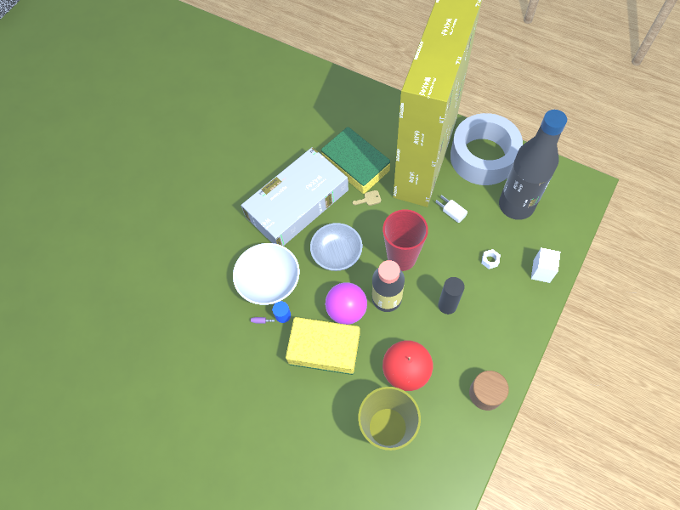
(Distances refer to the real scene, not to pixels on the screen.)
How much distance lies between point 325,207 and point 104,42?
0.59 meters

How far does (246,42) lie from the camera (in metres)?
1.19

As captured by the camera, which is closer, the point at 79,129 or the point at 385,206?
the point at 385,206

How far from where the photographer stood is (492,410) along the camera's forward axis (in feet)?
2.90

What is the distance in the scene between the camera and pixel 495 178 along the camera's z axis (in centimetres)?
102.3

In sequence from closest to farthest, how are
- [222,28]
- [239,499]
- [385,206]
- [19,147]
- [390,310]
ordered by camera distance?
1. [239,499]
2. [390,310]
3. [385,206]
4. [19,147]
5. [222,28]

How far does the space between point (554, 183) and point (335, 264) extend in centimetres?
39.8

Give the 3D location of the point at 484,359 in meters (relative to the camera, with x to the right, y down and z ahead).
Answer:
(0.217, 0.156, 0.916)

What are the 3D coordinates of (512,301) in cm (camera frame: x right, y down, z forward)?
(26.9, 7.2, 95.2)

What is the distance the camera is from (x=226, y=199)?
1.05 metres

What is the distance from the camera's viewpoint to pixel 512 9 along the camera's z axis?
2123 mm

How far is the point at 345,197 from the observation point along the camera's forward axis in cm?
104.1

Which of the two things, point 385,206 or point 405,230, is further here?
point 385,206

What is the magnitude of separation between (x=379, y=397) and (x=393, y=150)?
17.57 inches

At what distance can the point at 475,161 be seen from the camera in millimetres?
1004

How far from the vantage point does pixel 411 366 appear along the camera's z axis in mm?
850

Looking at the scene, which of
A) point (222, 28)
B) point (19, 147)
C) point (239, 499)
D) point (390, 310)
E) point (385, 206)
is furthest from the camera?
point (222, 28)

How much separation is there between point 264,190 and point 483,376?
1.474 ft

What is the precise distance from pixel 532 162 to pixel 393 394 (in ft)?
1.25

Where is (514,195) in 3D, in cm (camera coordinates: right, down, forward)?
(27.2, -9.2, 95.5)

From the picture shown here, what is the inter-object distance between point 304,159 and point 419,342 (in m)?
0.36

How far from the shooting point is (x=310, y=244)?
979 millimetres

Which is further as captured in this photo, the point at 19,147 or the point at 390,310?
the point at 19,147
